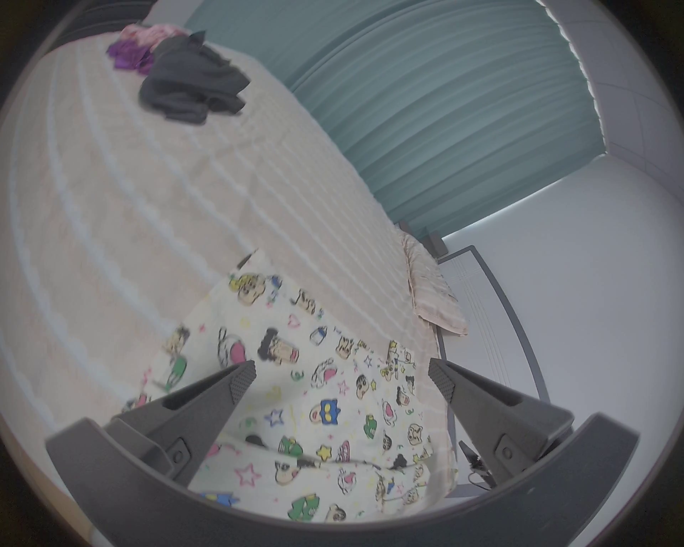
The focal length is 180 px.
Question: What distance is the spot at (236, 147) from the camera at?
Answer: Approx. 304 millimeters.

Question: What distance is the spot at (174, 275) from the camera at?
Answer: Approx. 159 millimeters.

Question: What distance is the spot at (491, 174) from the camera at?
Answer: Approx. 1123 millimeters.

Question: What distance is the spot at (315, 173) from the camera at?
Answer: Approx. 554 millimeters.

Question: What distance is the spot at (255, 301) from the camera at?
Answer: Approx. 228 millimeters.

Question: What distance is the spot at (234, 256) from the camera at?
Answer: Approx. 230 millimeters.

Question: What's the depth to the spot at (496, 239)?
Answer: Approx. 1137 millimeters.

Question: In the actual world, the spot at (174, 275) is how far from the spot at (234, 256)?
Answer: Approx. 84 millimeters.

